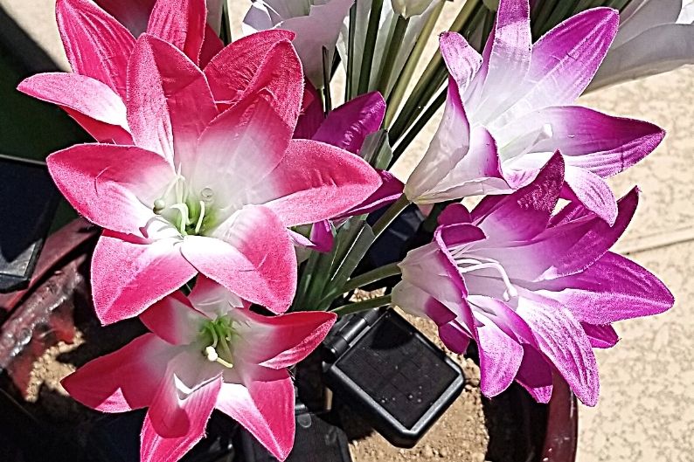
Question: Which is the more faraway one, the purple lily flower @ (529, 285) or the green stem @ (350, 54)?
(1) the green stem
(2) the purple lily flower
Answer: 1

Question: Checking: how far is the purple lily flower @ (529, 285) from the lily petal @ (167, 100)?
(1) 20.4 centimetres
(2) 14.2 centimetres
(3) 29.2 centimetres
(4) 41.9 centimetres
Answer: 2

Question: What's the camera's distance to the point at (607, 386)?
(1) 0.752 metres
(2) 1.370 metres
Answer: 1

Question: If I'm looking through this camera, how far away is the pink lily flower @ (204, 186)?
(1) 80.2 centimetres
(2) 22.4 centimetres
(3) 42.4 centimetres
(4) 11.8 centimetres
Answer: 3

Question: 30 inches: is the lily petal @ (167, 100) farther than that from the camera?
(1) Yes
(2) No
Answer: 2

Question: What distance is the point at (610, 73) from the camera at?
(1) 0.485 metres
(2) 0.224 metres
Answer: 1

